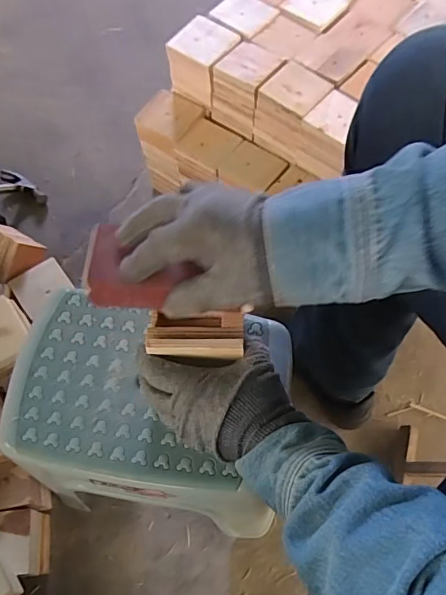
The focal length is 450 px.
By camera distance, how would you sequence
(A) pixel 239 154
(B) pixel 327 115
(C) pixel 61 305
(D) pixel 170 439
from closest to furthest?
(D) pixel 170 439
(C) pixel 61 305
(B) pixel 327 115
(A) pixel 239 154

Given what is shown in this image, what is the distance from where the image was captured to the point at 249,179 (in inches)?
34.18

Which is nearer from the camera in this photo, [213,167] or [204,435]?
[204,435]

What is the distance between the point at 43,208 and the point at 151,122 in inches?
12.00

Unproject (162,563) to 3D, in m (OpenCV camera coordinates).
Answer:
(-0.100, 0.434, 0.655)

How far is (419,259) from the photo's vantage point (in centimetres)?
33.3

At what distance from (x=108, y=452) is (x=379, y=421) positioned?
51.1 cm

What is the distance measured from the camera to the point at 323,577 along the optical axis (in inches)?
9.98

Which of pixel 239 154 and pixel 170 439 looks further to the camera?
pixel 239 154

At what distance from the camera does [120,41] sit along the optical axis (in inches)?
52.92

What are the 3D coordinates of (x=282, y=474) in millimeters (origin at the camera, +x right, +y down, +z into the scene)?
(45, 135, 316)

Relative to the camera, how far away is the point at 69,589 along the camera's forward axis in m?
0.635

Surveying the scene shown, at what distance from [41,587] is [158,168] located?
0.800 metres

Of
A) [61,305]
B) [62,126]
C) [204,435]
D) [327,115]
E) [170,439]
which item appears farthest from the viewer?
[62,126]

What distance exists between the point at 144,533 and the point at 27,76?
1075 mm

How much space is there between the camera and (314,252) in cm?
34.7

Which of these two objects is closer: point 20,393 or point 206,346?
point 206,346

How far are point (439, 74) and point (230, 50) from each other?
1.686ft

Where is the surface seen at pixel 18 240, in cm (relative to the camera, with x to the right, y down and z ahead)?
(-36.5, -8.5, 87.8)

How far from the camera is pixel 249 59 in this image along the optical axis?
0.885 m

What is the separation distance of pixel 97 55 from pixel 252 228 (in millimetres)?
1127

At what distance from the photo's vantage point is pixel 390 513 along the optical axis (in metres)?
0.259

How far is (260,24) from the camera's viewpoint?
36.63 inches
